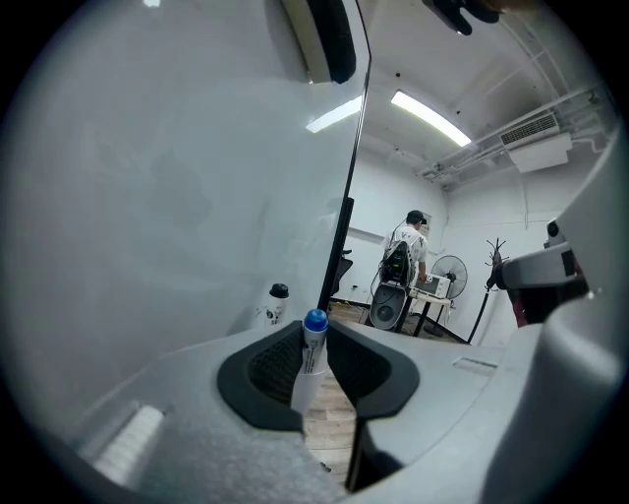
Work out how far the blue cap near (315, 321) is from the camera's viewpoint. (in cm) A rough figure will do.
Approximately 10 cm.

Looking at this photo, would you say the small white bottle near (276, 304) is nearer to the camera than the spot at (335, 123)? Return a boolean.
True

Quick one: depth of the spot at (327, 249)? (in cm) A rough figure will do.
It's about 27 cm away.

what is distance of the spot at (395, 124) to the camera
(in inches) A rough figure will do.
75 in.

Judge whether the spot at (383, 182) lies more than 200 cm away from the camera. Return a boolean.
True

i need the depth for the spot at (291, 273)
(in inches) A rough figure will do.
Roughly 7 in from the viewpoint.

